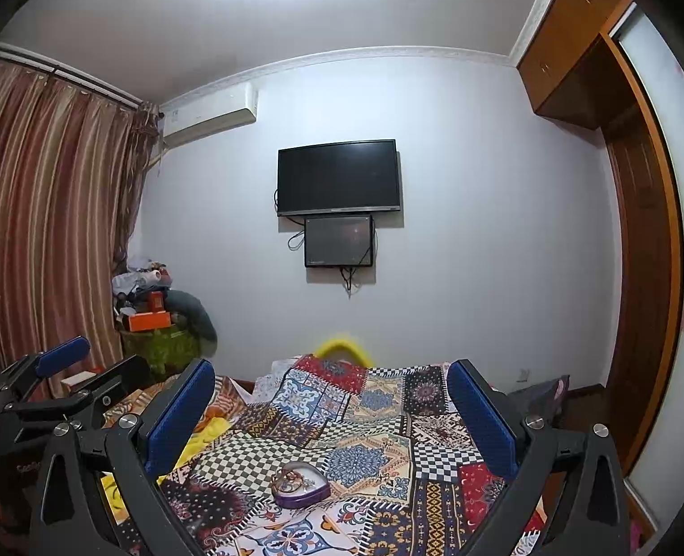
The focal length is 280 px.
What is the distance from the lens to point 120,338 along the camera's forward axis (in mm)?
1424

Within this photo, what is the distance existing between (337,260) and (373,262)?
0.214 meters

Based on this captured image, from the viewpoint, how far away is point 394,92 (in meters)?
1.519

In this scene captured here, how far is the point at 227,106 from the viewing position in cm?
158.9

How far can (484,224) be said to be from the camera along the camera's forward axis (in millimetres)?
1481

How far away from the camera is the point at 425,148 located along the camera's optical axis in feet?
4.969

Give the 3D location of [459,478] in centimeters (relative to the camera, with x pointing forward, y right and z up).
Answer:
(37.6, 22.2, -36.5)

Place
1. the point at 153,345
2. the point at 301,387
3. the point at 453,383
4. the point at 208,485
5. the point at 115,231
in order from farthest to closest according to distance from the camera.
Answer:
the point at 115,231
the point at 153,345
the point at 301,387
the point at 208,485
the point at 453,383

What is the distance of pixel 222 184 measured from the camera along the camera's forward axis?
175.7cm

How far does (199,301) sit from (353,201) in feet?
3.911

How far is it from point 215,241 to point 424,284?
4.597 feet

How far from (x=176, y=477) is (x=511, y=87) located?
259.4 cm

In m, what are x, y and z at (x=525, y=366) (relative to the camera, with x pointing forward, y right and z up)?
(1.469, 1.223, -0.571)

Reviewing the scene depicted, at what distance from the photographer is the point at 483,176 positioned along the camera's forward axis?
1.463 metres

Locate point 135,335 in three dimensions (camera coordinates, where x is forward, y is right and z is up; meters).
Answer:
(1.383, -1.315, -0.360)

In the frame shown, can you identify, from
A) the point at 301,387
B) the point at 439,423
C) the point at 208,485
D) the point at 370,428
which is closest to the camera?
the point at 208,485

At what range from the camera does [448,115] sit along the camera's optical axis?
1.474 metres

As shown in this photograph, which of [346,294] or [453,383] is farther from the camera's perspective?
[346,294]

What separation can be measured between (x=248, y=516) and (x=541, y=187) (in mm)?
2060

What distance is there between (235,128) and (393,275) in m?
1.537

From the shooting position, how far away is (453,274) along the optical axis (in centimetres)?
153.1

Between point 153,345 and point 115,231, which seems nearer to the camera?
point 153,345

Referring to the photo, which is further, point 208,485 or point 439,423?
point 439,423
